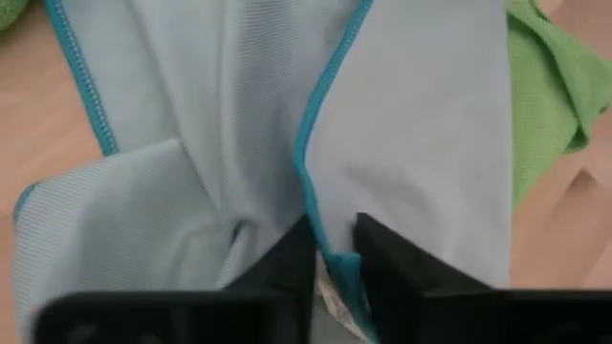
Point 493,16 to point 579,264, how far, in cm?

16.9 cm

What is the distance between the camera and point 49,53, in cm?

13.3 cm

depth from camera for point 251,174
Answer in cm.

11.9 cm

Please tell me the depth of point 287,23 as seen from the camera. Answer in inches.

5.2 in

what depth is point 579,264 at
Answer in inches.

7.9 in

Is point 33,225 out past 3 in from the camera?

yep

